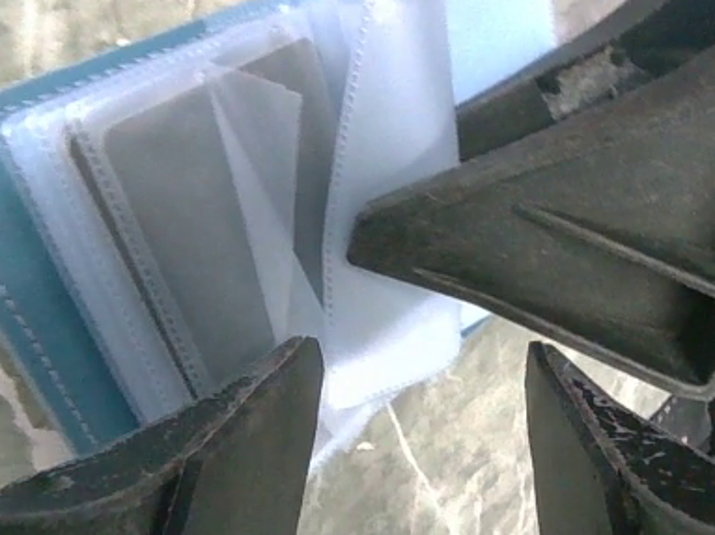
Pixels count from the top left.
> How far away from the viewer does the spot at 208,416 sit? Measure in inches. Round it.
4 inches
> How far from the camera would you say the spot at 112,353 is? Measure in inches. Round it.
6 inches
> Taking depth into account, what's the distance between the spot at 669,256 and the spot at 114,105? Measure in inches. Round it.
4 inches
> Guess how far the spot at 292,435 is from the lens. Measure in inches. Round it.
5 inches
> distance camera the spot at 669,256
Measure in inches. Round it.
5 inches
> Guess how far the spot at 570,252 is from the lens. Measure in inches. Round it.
6 inches
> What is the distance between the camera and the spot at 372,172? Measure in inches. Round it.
6 inches
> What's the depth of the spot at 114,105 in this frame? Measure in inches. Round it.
5 inches
